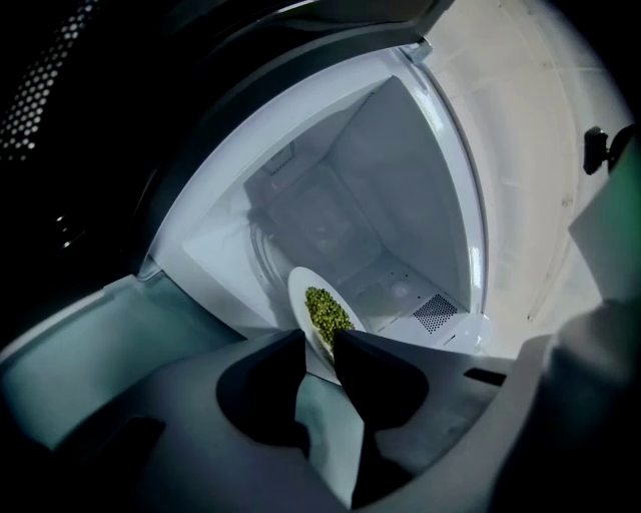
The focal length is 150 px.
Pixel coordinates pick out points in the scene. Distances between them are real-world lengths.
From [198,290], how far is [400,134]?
0.200 metres

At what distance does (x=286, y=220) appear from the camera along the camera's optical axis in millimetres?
345

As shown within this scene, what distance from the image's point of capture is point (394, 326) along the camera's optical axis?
230mm

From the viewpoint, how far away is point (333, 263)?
0.401 metres

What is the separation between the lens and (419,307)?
0.733 feet

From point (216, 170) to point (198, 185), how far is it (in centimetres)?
1.3

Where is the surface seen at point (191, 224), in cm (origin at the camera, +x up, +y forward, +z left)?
(2.0, 7.7, 8.1)

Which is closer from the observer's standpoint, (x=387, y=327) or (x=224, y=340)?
(x=224, y=340)

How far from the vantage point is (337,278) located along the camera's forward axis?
0.415 m

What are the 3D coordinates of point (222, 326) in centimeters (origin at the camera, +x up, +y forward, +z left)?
(-6.5, 12.0, 9.1)

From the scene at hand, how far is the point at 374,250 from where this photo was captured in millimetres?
394

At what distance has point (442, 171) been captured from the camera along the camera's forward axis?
0.085 meters

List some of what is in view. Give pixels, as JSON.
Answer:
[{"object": "plate", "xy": [295, 288]}]

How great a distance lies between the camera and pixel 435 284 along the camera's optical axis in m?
0.225

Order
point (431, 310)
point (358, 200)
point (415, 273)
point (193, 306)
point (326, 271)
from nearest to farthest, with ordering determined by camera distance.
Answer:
point (193, 306) → point (431, 310) → point (415, 273) → point (358, 200) → point (326, 271)

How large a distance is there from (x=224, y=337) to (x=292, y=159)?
277 mm

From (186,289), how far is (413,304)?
1.009 feet

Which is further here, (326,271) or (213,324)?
(326,271)
